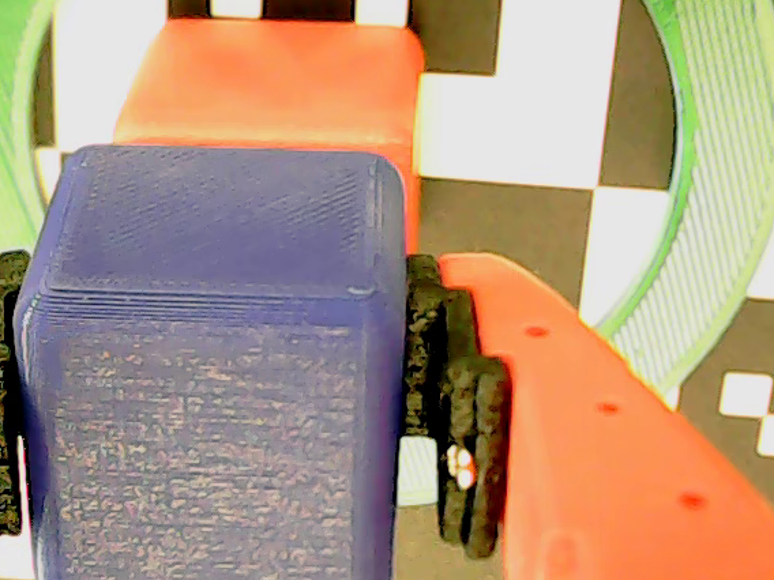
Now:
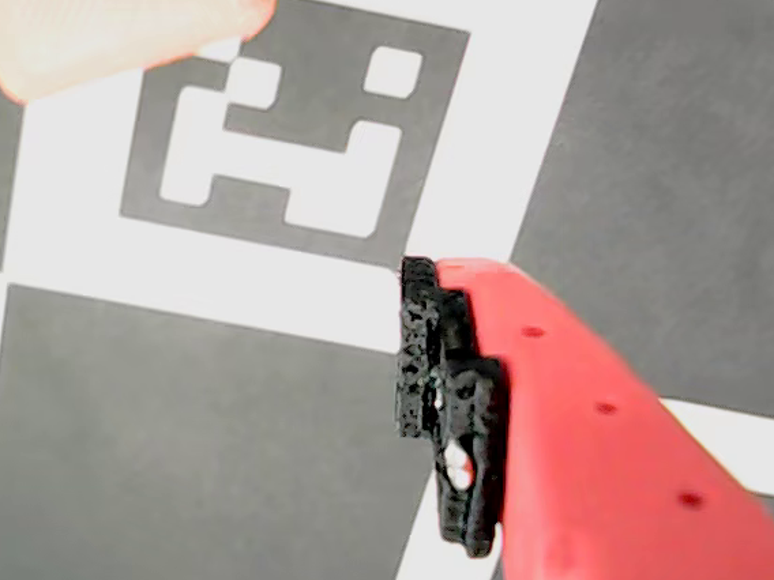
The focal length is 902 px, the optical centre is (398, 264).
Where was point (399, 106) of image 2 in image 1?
out of view
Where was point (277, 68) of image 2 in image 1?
out of view
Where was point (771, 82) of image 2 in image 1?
out of view
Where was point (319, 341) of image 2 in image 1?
out of view
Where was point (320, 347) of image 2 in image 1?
out of view
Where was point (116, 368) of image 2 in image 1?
out of view
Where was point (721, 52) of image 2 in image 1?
out of view
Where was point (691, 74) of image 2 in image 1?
out of view
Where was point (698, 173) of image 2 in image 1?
out of view
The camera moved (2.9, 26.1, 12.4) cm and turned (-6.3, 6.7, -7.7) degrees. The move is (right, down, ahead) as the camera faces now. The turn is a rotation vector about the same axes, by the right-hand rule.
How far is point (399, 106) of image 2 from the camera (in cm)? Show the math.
In image 1: out of view, so can't triangulate
Estimated depth ~ 28.0 cm
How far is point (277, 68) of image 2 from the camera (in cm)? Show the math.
In image 1: out of view, so can't triangulate
Estimated depth ~ 27.5 cm
